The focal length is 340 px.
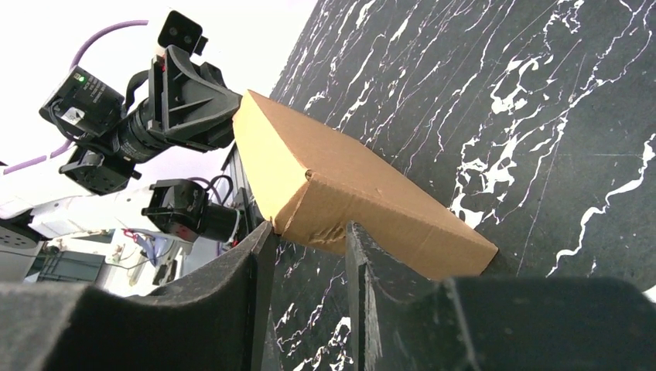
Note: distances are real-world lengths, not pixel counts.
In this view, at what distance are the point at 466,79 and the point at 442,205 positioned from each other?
0.109m

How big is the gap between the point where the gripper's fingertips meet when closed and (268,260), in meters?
0.030

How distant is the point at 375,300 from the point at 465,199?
0.581 feet

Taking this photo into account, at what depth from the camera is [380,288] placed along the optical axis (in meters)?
0.072

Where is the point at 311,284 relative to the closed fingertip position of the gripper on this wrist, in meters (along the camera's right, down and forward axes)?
(-0.010, 0.082, 0.200)

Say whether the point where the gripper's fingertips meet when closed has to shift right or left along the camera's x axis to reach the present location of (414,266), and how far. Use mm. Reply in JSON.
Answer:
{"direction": "right", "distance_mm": 53}

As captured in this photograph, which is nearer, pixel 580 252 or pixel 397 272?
pixel 397 272

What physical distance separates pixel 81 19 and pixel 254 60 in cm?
32.2

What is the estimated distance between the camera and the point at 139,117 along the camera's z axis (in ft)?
1.196

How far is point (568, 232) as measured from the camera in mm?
169

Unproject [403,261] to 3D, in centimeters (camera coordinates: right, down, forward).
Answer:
(3.8, 3.7, 17.3)

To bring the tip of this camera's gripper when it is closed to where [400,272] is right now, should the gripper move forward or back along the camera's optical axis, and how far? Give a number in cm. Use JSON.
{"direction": "back", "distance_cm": 6.3}

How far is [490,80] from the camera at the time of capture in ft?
0.797

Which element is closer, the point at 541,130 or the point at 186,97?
the point at 541,130

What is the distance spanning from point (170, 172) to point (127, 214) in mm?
322

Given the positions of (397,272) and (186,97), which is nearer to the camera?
(397,272)

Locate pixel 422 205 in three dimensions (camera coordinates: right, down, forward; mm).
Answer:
(55, 9, 195)

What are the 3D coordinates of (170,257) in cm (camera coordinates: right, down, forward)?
(-47.7, 20.8, 100.6)

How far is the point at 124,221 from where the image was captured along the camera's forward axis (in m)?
0.520

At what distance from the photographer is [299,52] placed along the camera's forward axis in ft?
2.173

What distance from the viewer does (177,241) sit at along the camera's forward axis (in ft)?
3.308

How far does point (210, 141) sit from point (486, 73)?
10.27 inches

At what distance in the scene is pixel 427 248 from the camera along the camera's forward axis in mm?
174

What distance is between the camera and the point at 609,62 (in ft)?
0.587

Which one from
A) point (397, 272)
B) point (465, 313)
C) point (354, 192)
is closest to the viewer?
point (465, 313)

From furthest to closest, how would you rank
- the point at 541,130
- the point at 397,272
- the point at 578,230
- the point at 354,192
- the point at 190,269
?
the point at 190,269
the point at 541,130
the point at 578,230
the point at 354,192
the point at 397,272

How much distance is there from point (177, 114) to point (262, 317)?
0.272 m
